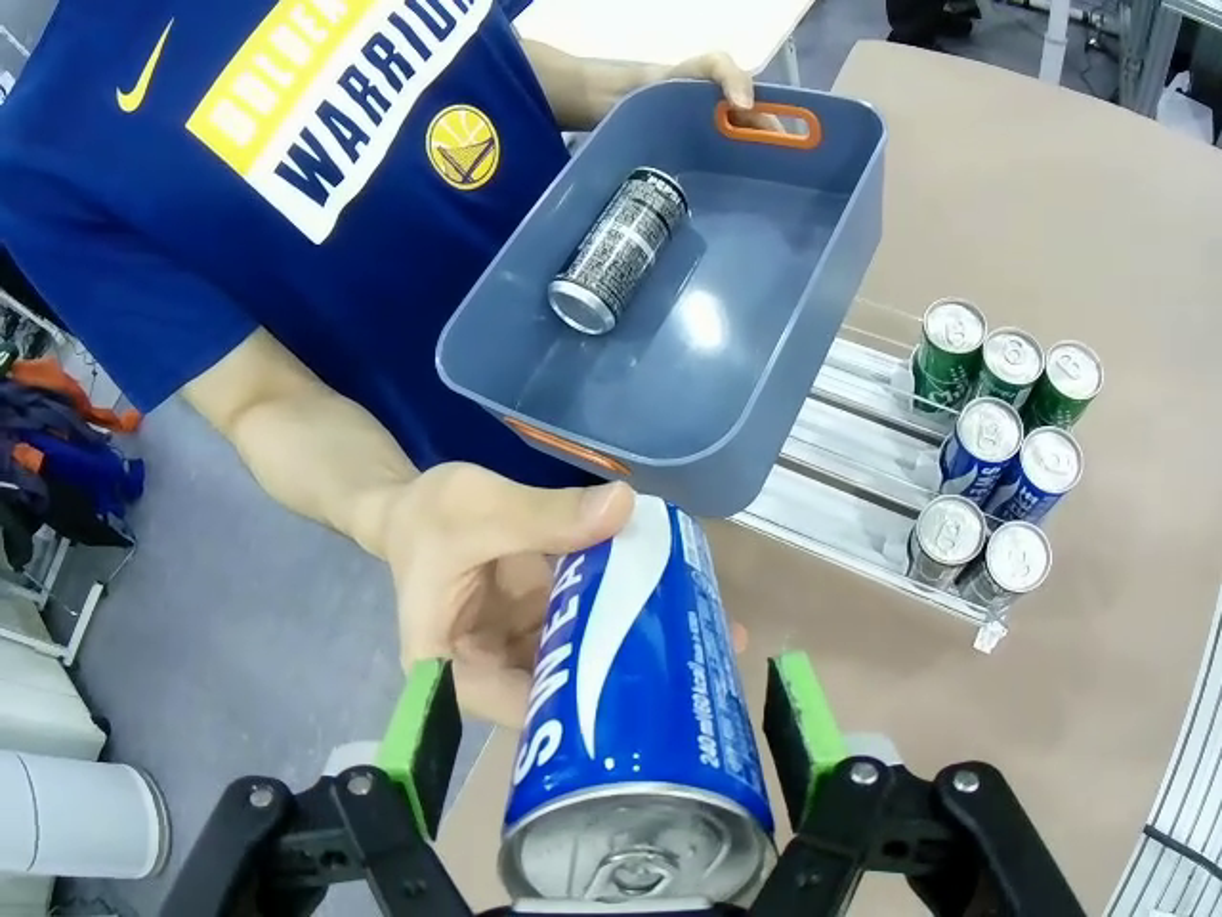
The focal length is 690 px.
Tell me the width of the black can seen at 617,253 in the real world. Answer in a sentence.
Answer:
The black can seen at 617,253 is approximately 46 millimetres in width.
I'm wondering how far the blue can seen at 982,444 is from the black can seen at 617,253. Answer in a sentence.
Answer:
The direct distance between the black can seen at 617,253 and the blue can seen at 982,444 works out to 290 millimetres.
